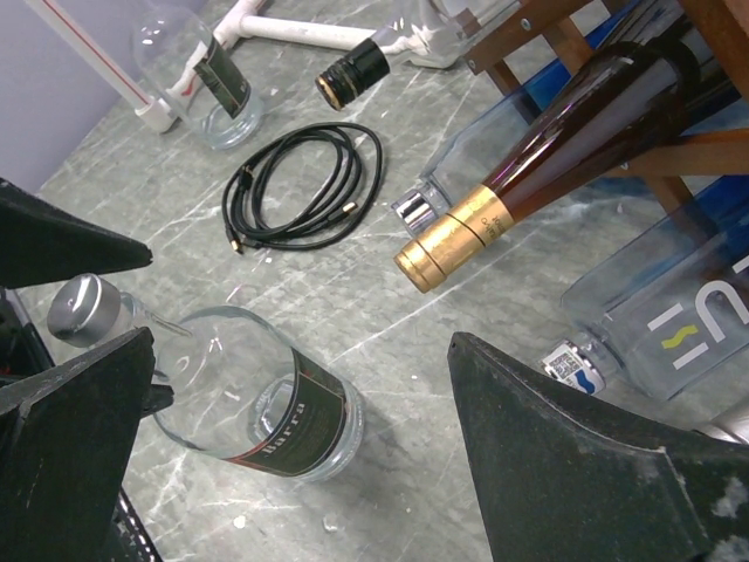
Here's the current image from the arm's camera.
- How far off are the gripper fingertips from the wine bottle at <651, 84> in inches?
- 8.8 in
